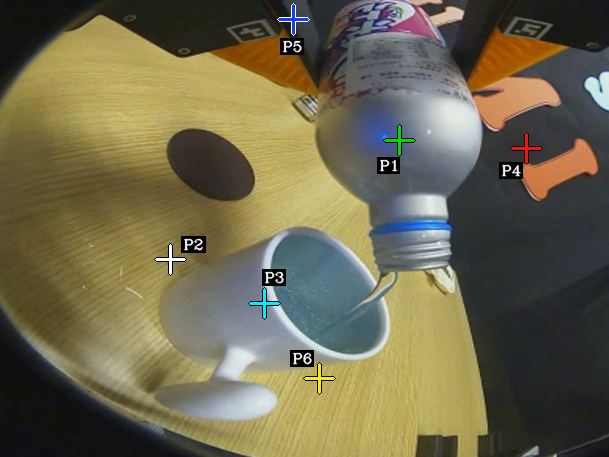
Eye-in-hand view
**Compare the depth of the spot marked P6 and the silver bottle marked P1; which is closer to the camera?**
The silver bottle marked P1

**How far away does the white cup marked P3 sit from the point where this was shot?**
Around 9cm

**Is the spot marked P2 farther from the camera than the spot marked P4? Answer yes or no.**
No

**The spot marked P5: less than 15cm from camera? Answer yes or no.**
Yes

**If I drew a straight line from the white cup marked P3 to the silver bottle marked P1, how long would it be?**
Around 7cm

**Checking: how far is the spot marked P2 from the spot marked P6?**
Around 12cm

